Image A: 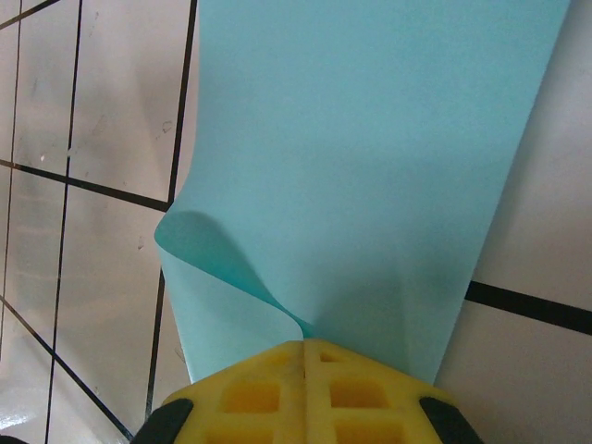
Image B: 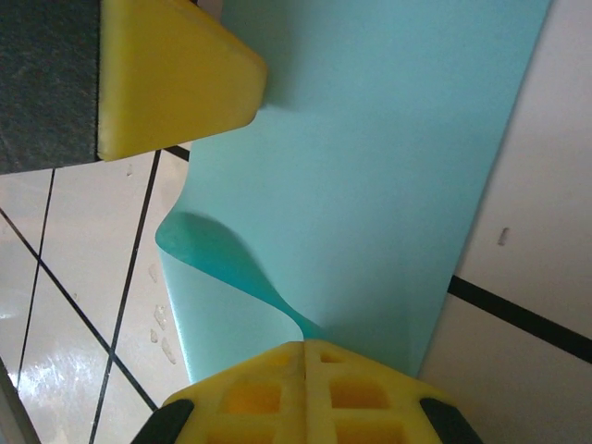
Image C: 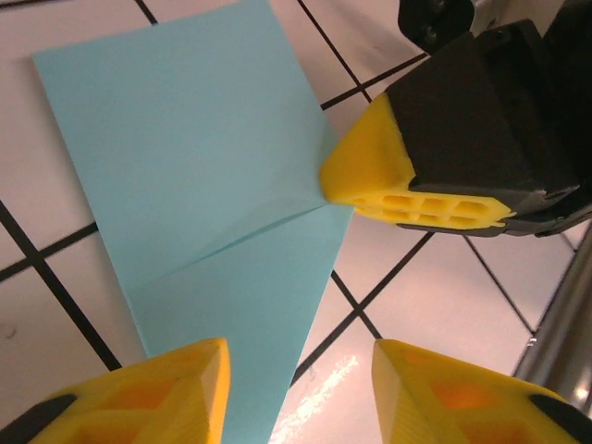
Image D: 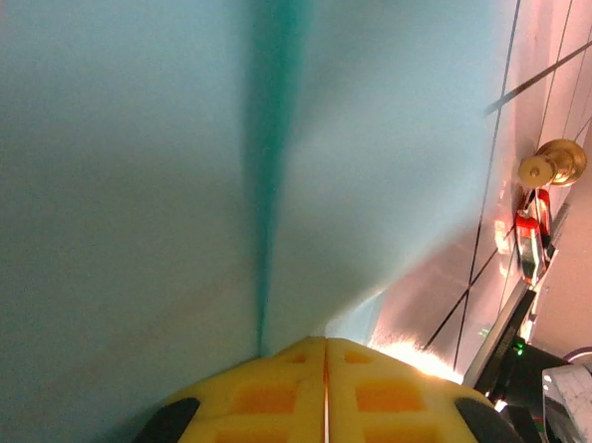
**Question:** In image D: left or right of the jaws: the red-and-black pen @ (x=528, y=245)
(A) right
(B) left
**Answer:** A

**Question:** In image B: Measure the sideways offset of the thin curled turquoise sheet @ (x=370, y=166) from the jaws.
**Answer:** right: 0.6 in

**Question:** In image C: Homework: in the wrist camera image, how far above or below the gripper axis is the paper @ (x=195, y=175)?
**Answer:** up: 0.7 in

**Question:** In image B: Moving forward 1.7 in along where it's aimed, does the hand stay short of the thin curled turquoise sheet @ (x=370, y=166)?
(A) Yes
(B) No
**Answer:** B

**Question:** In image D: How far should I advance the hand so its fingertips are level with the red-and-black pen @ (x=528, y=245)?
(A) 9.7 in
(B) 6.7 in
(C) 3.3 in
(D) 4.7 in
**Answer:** B

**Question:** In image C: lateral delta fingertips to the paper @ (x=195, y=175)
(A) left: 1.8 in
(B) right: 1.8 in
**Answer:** A

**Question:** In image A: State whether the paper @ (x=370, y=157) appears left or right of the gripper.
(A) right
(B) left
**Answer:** A

